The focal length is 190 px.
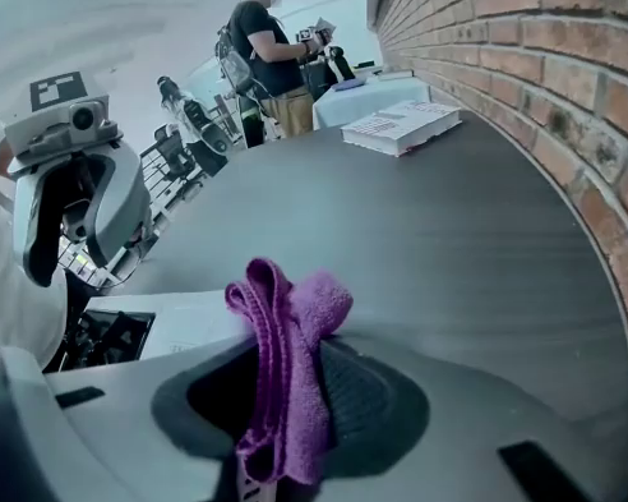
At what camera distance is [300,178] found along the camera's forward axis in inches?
14.73

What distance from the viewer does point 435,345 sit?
5.50 inches

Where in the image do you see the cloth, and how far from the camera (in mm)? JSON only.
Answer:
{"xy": [290, 341], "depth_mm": 92}

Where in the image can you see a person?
(268, 40)

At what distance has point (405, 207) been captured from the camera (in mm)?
244

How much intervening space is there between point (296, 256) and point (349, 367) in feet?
0.583

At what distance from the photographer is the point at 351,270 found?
0.684 ft

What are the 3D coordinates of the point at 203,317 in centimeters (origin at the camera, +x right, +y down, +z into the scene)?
(-7.5, 4.7, 11.6)

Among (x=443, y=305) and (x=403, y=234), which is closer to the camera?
(x=443, y=305)

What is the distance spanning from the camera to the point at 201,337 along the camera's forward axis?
0.106 meters

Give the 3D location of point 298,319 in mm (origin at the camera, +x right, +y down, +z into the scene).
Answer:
(-8, 36, 97)

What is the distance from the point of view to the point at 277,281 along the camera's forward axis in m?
0.102

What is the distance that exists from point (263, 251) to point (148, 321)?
0.169 metres

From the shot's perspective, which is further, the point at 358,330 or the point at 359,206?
the point at 359,206

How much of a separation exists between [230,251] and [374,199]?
0.235 meters

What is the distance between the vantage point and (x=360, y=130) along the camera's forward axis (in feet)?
1.218

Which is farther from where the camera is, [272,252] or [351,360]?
[272,252]

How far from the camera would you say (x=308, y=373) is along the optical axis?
0.086 meters

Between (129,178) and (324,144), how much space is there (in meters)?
0.454
